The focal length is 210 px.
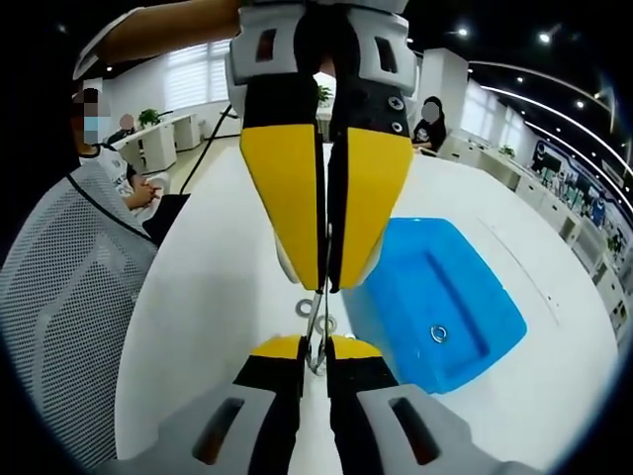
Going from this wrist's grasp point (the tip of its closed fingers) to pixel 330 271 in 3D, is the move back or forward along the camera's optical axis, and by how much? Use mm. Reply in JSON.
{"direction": "back", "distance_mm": 62}

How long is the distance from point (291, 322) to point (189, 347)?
9.3cm

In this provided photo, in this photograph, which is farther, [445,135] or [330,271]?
[445,135]

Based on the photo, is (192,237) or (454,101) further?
(454,101)

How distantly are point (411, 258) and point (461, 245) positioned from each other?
0.06 m

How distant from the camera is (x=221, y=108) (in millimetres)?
3301

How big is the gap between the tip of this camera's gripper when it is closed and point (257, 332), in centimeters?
6.4

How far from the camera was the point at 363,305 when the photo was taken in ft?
0.61

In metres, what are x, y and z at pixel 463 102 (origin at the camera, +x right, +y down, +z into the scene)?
(3.083, -2.966, 2.895)

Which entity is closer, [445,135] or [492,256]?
[492,256]

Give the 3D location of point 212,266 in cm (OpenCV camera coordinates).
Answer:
(-11.5, 2.7, 20.5)

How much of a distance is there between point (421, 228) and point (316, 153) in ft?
0.68

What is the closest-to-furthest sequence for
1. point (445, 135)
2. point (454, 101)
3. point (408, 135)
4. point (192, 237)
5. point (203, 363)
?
point (408, 135) → point (203, 363) → point (192, 237) → point (445, 135) → point (454, 101)

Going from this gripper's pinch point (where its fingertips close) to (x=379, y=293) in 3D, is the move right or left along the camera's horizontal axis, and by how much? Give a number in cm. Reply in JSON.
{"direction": "right", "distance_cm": 4.9}

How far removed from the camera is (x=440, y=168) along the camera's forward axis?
1.966 ft

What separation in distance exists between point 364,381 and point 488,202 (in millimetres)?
618

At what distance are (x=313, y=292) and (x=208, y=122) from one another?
469.1 cm

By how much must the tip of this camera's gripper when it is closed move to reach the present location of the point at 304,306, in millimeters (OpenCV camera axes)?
(-17, -4, 56)

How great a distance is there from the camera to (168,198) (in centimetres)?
69.2

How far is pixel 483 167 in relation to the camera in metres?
2.09

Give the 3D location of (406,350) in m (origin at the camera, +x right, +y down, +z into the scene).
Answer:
(0.063, 0.079, 0.128)

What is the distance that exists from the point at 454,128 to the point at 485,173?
154.22 inches

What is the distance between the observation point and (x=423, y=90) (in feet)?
9.66

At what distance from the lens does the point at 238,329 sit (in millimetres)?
156

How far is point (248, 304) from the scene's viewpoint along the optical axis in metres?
0.18

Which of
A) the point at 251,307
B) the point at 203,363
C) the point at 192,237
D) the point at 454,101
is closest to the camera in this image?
the point at 203,363

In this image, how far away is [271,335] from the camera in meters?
0.16
